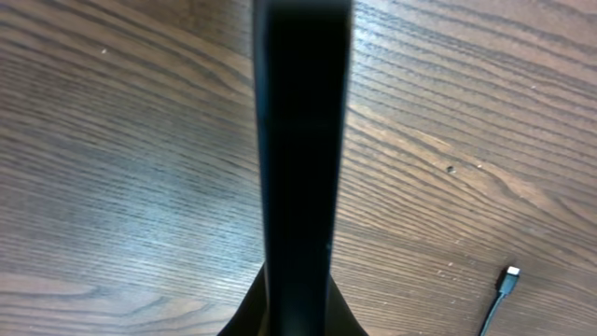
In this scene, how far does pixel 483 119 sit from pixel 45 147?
0.251m

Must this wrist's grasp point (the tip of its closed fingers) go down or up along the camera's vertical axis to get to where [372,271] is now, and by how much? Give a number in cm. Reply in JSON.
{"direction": "down", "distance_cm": 4.4}

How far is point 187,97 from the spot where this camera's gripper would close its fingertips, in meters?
0.106

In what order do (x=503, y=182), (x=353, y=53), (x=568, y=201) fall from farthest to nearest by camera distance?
(x=568, y=201) → (x=503, y=182) → (x=353, y=53)

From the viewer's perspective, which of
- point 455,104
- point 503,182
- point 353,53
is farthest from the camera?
point 503,182

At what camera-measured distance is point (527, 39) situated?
0.586 ft

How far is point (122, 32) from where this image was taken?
136 millimetres

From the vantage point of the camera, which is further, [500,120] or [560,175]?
[560,175]

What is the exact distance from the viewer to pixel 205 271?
0.199 m

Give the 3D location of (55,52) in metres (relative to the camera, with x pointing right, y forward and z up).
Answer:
(-0.109, 0.134, 0.052)

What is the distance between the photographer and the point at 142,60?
142 millimetres

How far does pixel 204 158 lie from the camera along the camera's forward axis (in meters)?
0.168

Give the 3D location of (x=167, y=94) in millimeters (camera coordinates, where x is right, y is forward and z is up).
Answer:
(-66, 151, 37)

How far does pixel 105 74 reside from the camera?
14.1cm

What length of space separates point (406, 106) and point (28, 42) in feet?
0.620

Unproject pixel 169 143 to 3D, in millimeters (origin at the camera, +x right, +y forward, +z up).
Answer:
(-69, 160, 14)

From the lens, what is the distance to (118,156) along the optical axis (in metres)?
0.158

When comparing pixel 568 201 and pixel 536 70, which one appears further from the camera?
pixel 568 201

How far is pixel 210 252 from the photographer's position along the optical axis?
194 mm

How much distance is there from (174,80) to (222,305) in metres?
0.156

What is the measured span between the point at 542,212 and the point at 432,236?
99mm

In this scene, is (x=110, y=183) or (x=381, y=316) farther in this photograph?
(x=381, y=316)

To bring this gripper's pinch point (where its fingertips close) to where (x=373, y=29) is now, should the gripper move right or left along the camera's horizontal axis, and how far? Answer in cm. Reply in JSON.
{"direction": "right", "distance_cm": 4.0}

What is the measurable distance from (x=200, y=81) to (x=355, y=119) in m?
0.088

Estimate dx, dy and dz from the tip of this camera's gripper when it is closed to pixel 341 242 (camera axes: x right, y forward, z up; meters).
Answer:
(0.031, 0.117, -0.018)

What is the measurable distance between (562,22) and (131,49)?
0.240m

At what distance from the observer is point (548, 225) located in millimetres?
252
